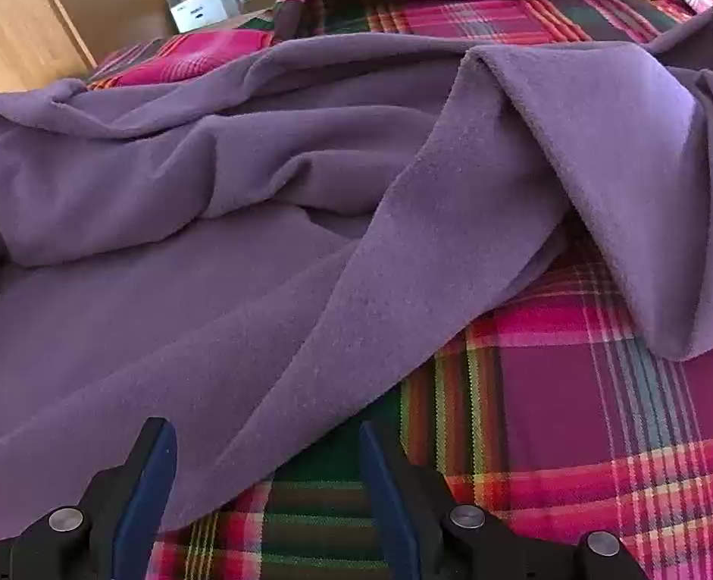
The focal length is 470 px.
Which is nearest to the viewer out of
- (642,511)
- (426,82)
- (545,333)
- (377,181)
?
(642,511)

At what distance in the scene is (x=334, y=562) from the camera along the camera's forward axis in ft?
0.356

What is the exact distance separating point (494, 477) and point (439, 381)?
3.3 cm

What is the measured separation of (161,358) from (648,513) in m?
0.152

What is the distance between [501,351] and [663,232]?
0.214 ft

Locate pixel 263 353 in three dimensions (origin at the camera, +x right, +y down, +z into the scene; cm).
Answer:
(-2.7, 1.9, 13.3)

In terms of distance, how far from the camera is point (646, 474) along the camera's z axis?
0.350 feet

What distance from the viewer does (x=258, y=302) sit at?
144mm

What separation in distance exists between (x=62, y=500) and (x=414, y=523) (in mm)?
113

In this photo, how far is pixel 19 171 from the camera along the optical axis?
0.565ft

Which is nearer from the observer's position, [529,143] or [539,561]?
[539,561]

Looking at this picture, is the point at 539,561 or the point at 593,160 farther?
the point at 593,160

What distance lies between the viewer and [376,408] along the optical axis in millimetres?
132

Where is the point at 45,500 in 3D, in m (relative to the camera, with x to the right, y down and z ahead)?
(-0.099, 0.069, 0.116)

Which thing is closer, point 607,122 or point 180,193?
point 607,122

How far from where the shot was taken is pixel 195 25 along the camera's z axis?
3.661ft

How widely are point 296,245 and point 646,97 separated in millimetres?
136

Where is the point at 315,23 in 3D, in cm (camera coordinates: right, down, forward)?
(-2.5, -22.1, 34.2)

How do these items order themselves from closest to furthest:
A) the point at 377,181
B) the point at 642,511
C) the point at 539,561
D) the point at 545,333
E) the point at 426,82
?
the point at 539,561 < the point at 642,511 < the point at 545,333 < the point at 377,181 < the point at 426,82

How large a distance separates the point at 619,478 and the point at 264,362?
0.357ft

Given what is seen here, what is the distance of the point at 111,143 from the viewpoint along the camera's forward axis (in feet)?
0.566

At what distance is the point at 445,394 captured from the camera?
0.131 metres

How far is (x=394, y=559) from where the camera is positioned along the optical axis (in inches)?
3.11
